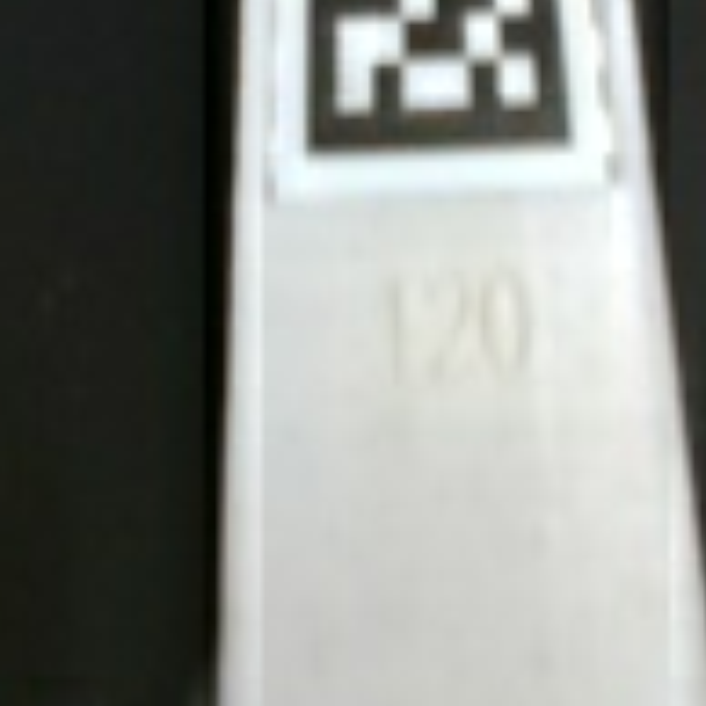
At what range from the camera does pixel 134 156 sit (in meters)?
0.136

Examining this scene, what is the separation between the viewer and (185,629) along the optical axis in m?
0.115

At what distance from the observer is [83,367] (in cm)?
12.8

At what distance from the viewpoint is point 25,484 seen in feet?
0.413

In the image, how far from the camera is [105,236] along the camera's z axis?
0.133 metres

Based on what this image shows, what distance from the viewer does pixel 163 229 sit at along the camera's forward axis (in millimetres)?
132

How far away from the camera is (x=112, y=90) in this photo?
0.140 m

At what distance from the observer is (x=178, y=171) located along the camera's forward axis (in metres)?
0.134
